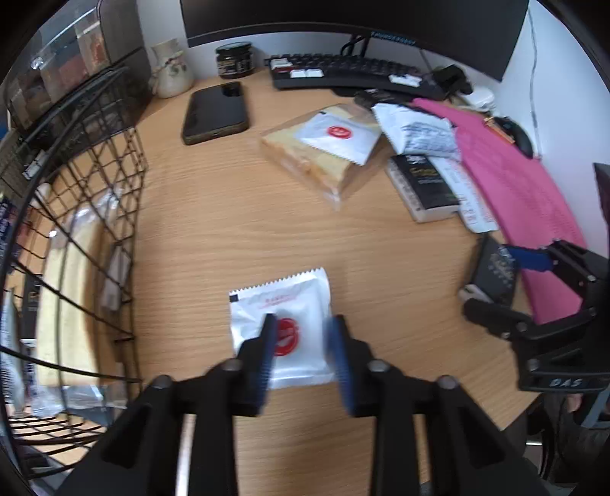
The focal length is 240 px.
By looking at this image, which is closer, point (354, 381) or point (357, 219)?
point (354, 381)

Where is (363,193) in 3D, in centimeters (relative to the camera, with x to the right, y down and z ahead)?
(5.1, -5.5, 18.6)

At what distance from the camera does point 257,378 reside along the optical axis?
0.241ft

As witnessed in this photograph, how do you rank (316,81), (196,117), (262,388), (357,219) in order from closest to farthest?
(262,388)
(357,219)
(196,117)
(316,81)

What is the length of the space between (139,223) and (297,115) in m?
0.208

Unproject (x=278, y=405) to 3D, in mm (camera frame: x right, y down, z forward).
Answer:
(-14, 84, 116)

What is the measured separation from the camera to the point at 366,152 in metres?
0.177

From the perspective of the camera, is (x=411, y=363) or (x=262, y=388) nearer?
(x=262, y=388)

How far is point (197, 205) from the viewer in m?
0.177

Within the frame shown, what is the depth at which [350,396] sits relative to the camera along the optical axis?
0.067m

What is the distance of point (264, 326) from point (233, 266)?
6.2 cm

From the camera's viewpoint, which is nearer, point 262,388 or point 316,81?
point 262,388

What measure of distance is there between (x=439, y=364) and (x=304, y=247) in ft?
0.408

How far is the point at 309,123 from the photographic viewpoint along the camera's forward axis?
190mm

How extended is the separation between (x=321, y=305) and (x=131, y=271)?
0.147 meters

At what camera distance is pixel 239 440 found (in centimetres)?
10.4

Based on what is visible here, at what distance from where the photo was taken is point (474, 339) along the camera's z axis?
0.433 ft

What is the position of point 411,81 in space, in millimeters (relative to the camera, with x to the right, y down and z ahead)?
(190, -308, 286)

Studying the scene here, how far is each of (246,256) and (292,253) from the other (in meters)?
0.032

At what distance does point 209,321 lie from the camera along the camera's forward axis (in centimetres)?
13.7

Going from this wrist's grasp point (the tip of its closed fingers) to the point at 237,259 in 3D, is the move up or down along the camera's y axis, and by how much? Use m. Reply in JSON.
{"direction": "up", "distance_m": 0.035}

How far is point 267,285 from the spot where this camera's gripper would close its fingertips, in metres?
0.028

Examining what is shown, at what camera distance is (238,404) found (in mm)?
63

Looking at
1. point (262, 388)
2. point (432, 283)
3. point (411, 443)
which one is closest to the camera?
point (411, 443)

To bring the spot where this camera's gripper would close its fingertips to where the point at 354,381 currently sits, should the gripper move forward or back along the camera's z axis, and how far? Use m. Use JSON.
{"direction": "back", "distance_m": 0.058}

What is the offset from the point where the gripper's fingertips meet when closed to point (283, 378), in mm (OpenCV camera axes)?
(-10, 29, -16)

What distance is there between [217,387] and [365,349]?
0.059 m
